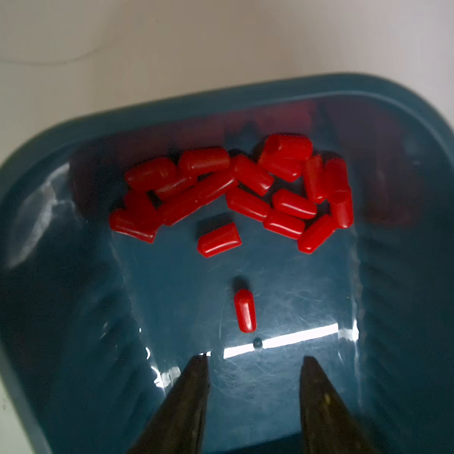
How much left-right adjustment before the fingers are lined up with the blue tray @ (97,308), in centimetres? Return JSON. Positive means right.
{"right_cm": -7.7}
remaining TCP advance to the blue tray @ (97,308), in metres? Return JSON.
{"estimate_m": 0.032}
